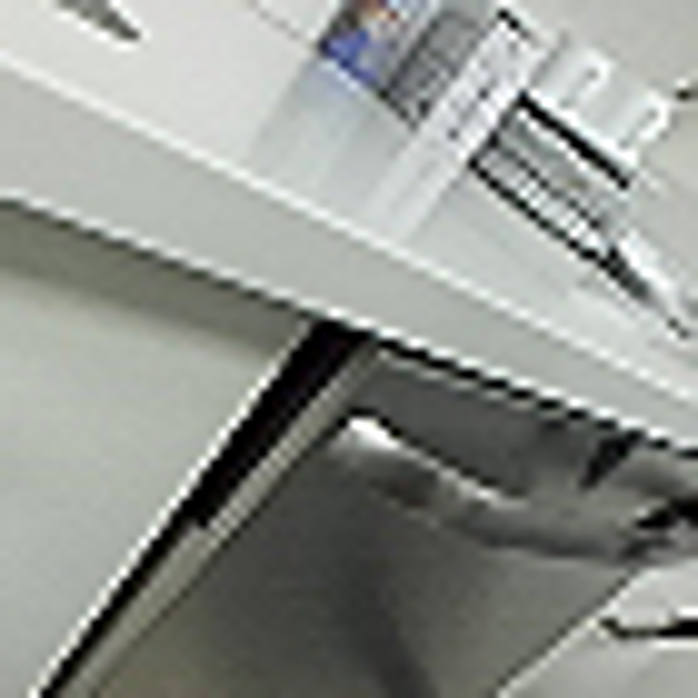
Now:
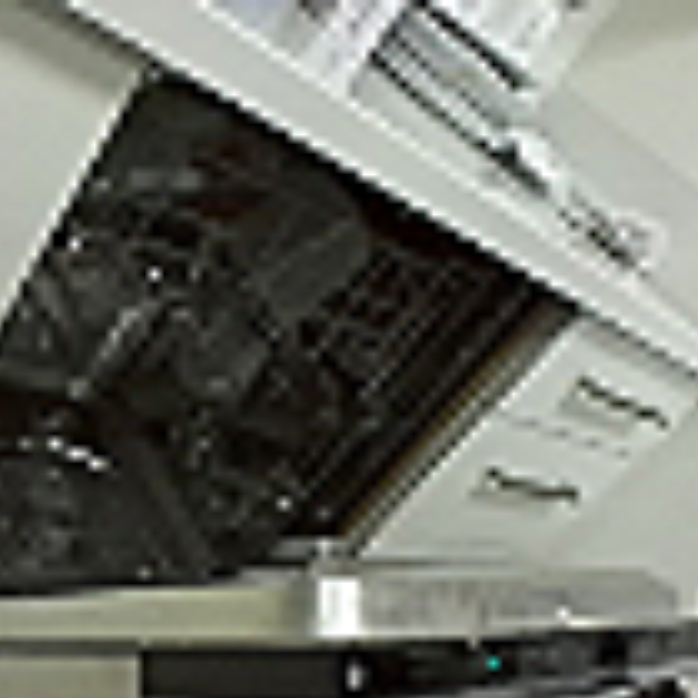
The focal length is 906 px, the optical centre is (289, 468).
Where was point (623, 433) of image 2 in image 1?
out of view
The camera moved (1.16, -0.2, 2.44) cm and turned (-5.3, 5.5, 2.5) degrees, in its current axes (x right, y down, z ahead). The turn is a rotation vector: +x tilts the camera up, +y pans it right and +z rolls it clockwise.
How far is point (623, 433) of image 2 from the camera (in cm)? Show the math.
In image 1: out of view, so can't triangulate
Depth by eye: about 136.8 cm
